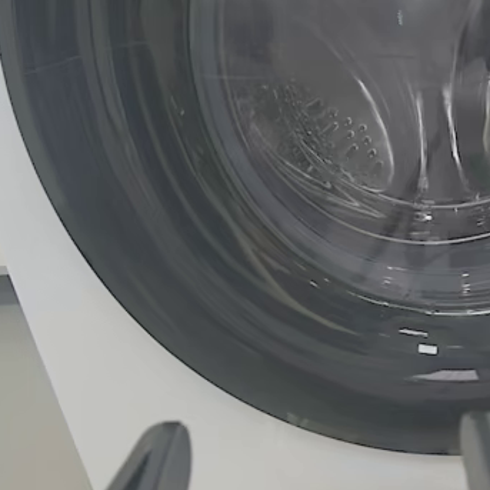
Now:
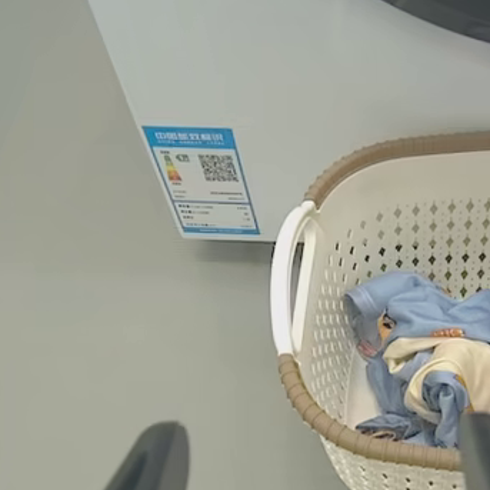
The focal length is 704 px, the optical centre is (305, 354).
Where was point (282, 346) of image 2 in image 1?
out of view
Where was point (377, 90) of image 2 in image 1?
[301, 478]
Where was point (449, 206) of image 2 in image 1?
out of view
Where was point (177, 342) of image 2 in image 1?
out of view
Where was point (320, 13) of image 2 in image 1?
[252, 427]
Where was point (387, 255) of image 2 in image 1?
out of view
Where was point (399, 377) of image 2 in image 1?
out of view
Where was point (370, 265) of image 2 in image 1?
out of view
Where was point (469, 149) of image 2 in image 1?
out of view
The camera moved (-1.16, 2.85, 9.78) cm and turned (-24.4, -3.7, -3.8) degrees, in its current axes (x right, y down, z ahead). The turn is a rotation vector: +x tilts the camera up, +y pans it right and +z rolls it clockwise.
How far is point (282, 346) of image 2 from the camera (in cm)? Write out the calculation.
Match in image 1: out of view, so can't triangulate
Estimated depth ≈ 37.4 cm
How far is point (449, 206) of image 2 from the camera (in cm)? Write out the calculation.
Match in image 1: out of view, so can't triangulate
Estimated depth ≈ 48.1 cm
